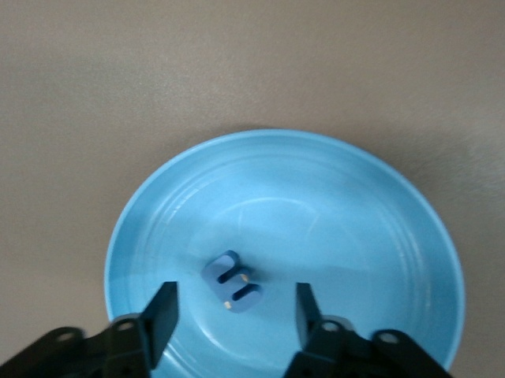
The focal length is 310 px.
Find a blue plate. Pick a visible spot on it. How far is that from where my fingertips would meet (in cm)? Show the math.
Where the fingertips would meet: pixel (235, 307), depth ≈ 16.4 cm
Blue plate: pixel (311, 209), depth ≈ 17.5 cm
Ahead = object depth − fingertip depth = 17.5 − 16.4 = 1.1 cm
Right of the fingertips ≈ 4.2 cm
Down from the fingertips ≈ -5.3 cm
Straight-line distance = √(ahead² + right² + down²) = √(1.1² + 4.2² + (-5.3)²) = 6.9 cm
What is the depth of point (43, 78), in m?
0.186
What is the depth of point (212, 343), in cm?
20.3
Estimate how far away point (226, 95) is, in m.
0.175
